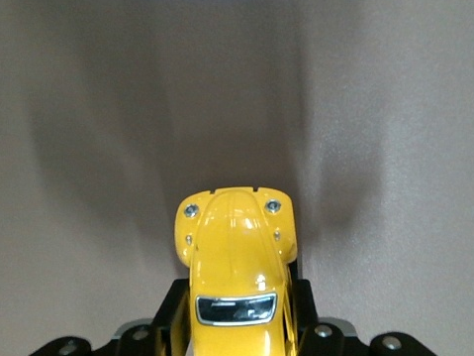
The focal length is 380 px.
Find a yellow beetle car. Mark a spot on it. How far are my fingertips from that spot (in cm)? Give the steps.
Where the fingertips would meet: at (242, 297), depth ≈ 16.4 cm
Yellow beetle car: at (236, 232), depth ≈ 12.8 cm
Ahead = object depth − fingertip depth = 12.8 − 16.4 = -3.6 cm
Right of the fingertips ≈ 0.0 cm
Down from the fingertips ≈ -3.5 cm
Straight-line distance = √(ahead² + right² + down²) = √((-3.6)² + 0.0² + (-3.5)²) = 5.0 cm
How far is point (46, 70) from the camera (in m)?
0.150
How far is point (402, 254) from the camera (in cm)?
16.2
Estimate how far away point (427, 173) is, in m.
0.153
